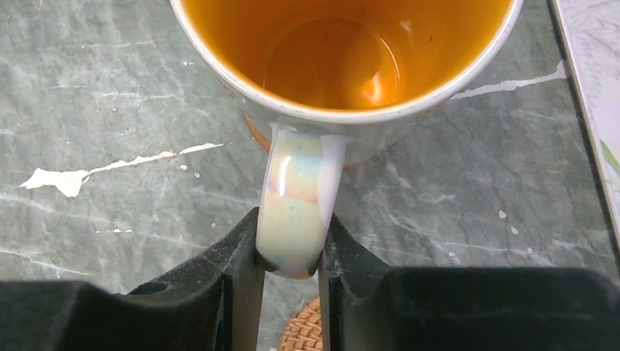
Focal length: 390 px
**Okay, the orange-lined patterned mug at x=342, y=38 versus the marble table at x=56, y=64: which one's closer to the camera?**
The orange-lined patterned mug is nearer.

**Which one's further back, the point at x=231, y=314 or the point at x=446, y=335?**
The point at x=231, y=314, it's more distant.

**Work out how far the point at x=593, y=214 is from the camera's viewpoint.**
Depth: 212 mm.

